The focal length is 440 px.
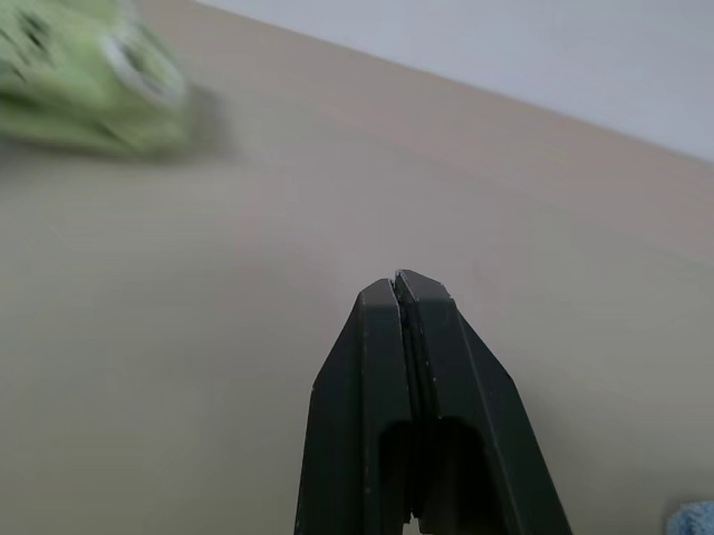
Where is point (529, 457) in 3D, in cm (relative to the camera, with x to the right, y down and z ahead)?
(2.3, 2.5, 5.7)

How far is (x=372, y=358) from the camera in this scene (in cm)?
6.5

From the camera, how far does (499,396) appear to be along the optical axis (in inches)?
2.44

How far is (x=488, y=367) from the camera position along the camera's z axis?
0.214 feet

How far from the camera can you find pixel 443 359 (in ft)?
0.211

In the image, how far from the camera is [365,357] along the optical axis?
0.216 feet

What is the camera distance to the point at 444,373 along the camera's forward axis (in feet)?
0.205

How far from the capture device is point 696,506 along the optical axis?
13.6cm

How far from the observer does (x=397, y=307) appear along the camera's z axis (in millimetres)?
77

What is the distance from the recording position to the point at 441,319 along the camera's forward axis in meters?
0.071
